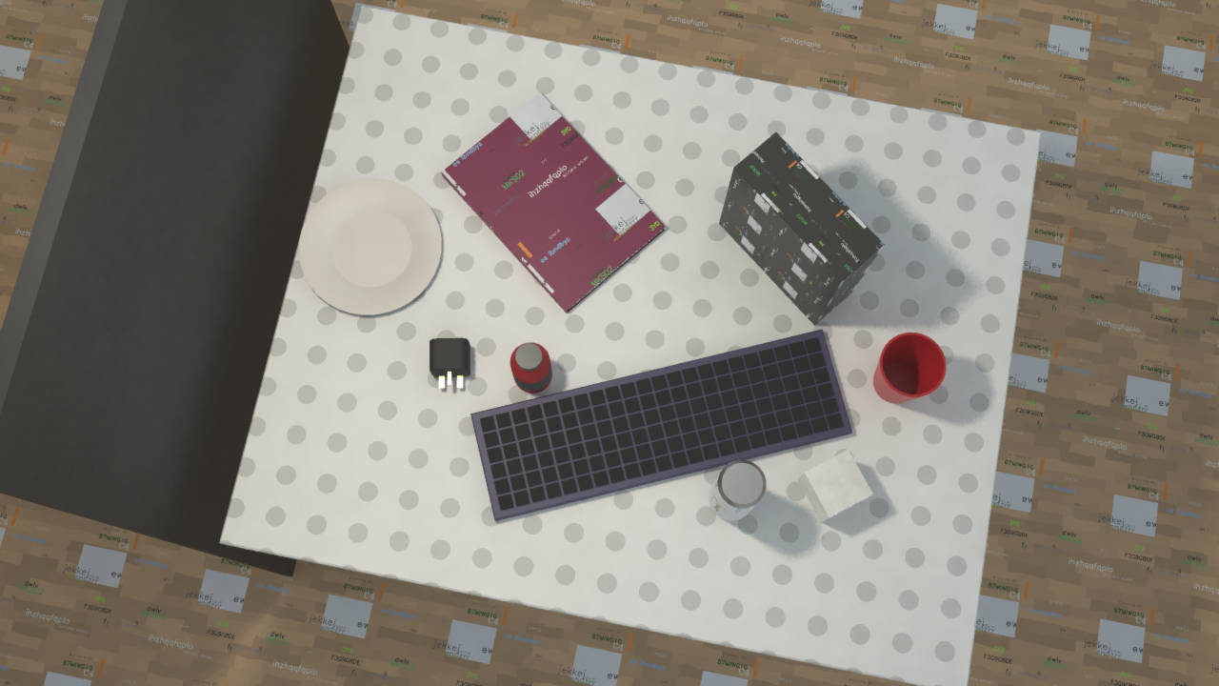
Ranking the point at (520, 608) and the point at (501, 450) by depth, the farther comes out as the point at (520, 608).
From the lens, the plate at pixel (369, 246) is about 1.67 m away.
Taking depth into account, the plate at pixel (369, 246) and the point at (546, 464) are 0.35 m apart.
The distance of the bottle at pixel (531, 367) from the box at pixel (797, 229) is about 0.33 m.
